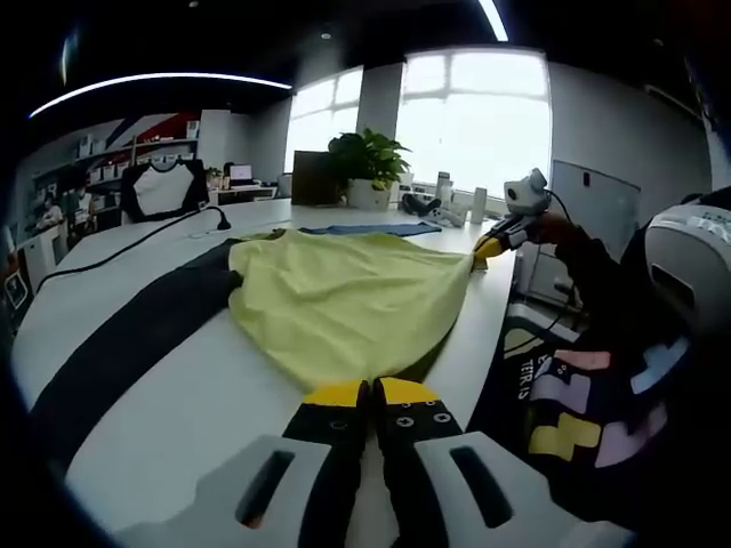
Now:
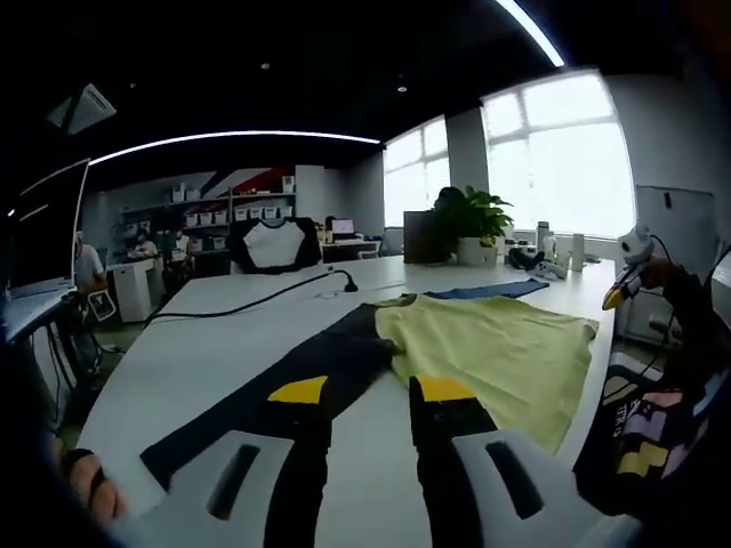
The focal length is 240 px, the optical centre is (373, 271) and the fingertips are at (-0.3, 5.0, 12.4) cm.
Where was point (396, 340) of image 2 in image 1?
[242, 271]
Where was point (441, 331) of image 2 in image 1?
[300, 264]
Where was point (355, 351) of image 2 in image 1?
[201, 284]
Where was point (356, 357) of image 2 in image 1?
[198, 292]
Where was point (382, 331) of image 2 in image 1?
[233, 263]
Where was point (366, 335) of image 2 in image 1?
[217, 268]
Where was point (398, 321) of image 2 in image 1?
[255, 253]
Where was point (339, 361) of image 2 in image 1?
[180, 296]
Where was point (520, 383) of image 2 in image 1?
[378, 320]
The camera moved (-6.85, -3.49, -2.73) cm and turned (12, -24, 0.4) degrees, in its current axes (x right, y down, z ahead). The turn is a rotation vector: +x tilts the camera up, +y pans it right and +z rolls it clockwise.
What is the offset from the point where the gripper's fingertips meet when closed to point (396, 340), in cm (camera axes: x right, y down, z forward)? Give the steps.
Match in image 1: (242, 271)
Lens distortion: too large to triangulate
Depth ≈ 31.9 cm
Right of the camera ≈ 3.2 cm
Down from the camera ≈ 9.6 cm
From the fingertips = (right, down, depth) - fingertips = (3.2, 9.6, 31.9) - (-0.3, 5.0, 12.4) = (3.5, 4.6, 19.5) cm
Would closing now pinch that exact spot? no
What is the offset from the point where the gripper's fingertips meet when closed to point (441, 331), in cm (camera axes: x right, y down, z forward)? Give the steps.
Match in image 1: (300, 264)
Lens distortion: too large to triangulate
Depth ≈ 35.9 cm
Right of the camera ≈ 10.6 cm
Down from the camera ≈ 9.5 cm
From the fingertips = (right, down, depth) - fingertips = (10.6, 9.5, 35.9) - (-0.3, 5.0, 12.4) = (10.9, 4.5, 23.5) cm
Would closing now pinch that exact spot? no
